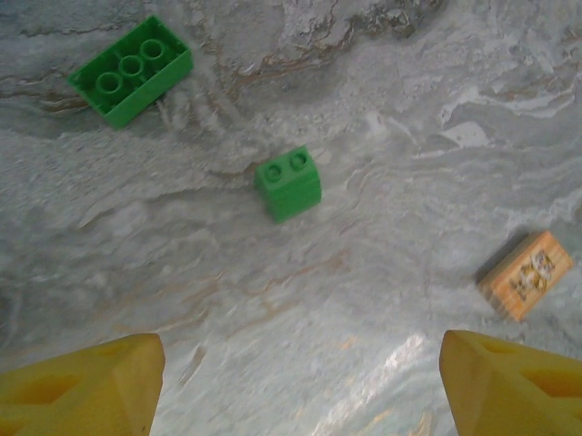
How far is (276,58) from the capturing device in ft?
0.796

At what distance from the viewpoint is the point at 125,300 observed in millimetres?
201

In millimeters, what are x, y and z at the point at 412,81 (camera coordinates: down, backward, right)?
(-99, -256, 84)

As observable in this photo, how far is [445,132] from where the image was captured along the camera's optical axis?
253mm

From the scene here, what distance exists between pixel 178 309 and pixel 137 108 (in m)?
0.122

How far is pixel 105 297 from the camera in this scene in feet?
0.656

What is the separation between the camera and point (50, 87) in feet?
0.707

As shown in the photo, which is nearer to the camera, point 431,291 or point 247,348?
point 247,348

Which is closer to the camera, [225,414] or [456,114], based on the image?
[225,414]

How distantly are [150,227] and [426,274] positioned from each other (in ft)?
0.574

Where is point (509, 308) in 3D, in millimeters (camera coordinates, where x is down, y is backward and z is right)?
(56, -222, 134)

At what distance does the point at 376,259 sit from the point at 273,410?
0.357ft

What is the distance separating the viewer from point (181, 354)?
20.1 cm

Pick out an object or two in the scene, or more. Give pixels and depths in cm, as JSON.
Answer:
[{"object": "longer green brick", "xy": [132, 71], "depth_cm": 21.0}, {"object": "small green two-stud brick", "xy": [289, 183], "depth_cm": 19.8}, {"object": "orange printed tile", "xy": [527, 275], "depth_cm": 22.7}]

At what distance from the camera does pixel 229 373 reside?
0.665ft

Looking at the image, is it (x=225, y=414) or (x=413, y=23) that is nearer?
(x=225, y=414)

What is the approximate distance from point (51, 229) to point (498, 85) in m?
0.319

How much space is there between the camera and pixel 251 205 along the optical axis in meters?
0.222
